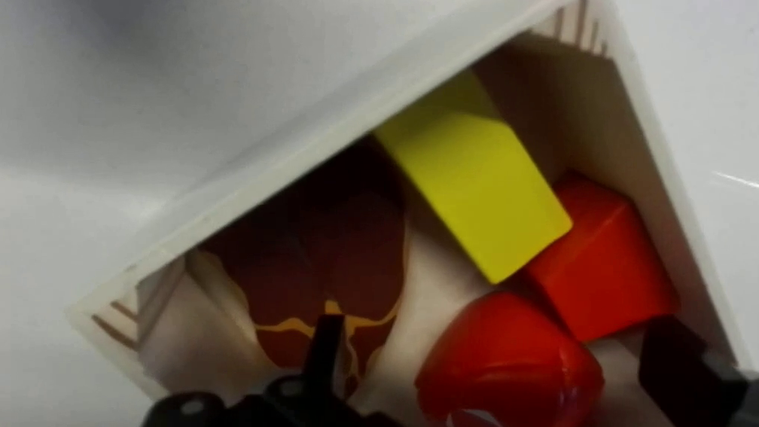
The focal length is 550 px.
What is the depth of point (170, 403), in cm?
10.7
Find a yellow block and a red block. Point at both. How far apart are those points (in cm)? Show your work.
Yellow block: pixel (474, 181), depth ≈ 15.0 cm
Red block: pixel (606, 263), depth ≈ 15.6 cm
Difference in the image plane ≈ 4.4 cm
Depth difference = 15.6 − 15.0 = 0.6 cm
Total distance = √(difference in the image plane² + depth difference²) = √(4.4² + 0.6²) = 4.4 cm
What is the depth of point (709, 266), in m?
0.140
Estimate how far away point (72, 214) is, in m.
0.170
